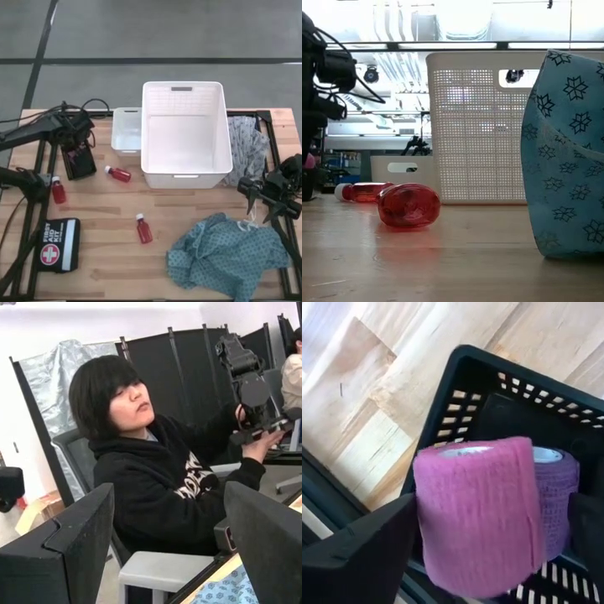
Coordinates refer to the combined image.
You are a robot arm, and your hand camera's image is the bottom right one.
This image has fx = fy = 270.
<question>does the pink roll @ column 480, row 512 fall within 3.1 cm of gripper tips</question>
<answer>Yes.</answer>
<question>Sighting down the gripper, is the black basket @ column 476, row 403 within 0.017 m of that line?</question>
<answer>No.</answer>
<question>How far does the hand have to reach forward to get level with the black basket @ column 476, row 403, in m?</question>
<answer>0.063</answer>
